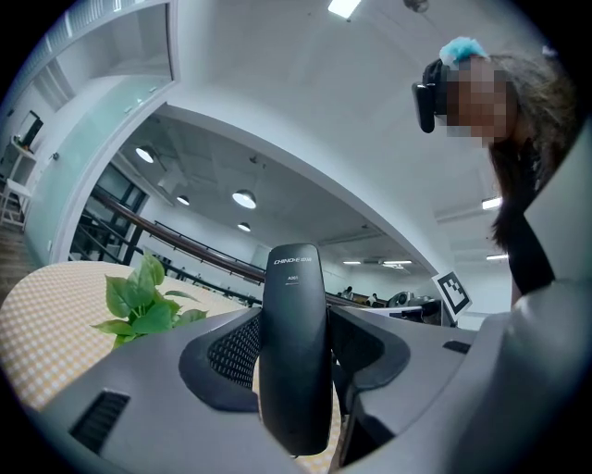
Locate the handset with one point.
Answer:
(292,295)

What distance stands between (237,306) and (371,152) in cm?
259.5

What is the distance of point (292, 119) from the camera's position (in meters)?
1.435

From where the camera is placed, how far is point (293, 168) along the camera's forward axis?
147.3cm

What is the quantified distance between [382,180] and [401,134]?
3.112 ft

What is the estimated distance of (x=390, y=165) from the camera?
1.955 m

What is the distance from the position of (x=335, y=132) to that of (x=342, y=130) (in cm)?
17.8

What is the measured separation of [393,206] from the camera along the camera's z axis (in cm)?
189.2

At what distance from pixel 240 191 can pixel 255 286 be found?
5.066 meters

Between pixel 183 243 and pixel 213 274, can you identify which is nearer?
pixel 183 243

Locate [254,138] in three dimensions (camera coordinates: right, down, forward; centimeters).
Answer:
(-40.6, -101.4, 121.0)

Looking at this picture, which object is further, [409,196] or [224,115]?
[409,196]

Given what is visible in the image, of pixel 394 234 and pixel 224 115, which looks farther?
pixel 394 234

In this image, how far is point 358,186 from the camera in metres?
1.603

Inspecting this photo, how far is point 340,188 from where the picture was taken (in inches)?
59.33

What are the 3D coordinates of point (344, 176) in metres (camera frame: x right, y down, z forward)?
(0.596, -0.740, 1.538)

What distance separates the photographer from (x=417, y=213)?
2.248 meters

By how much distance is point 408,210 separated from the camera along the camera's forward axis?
2.105 m
